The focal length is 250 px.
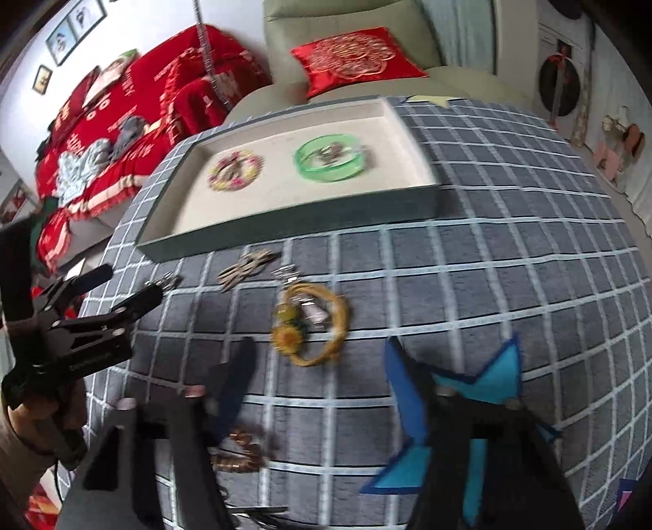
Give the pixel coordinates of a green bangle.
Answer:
(328, 162)

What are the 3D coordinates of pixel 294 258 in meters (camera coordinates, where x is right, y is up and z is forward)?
(-0.020, 0.015, 0.197)

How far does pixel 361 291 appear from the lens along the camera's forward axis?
0.17 meters

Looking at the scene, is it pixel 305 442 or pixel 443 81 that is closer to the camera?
pixel 305 442

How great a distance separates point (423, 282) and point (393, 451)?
0.11 m

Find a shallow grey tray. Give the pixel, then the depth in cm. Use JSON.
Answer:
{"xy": [285, 219], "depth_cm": 18.9}

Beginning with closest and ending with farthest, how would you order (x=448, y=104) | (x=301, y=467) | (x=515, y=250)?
(x=301, y=467), (x=515, y=250), (x=448, y=104)

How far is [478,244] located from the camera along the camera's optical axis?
0.546ft

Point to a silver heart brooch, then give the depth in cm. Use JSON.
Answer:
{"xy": [167, 281], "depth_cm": 22.1}

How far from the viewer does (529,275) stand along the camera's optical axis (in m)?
0.14

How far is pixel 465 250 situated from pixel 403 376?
126mm

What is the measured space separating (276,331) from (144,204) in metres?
0.34

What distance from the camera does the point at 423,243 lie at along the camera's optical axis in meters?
0.18

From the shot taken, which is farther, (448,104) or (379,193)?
(448,104)

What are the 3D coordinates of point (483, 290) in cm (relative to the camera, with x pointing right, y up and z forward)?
(11.5, -0.8, 14.9)

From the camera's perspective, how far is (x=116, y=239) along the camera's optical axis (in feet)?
0.96

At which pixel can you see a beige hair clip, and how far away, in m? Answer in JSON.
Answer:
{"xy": [244, 270], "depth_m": 0.200}

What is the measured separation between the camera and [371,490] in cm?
10.3

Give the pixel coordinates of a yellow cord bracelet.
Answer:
(313, 322)

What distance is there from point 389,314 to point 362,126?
0.26 m

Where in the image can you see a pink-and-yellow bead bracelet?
(235, 168)

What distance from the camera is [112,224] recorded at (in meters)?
1.08

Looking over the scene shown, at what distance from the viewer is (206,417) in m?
0.07
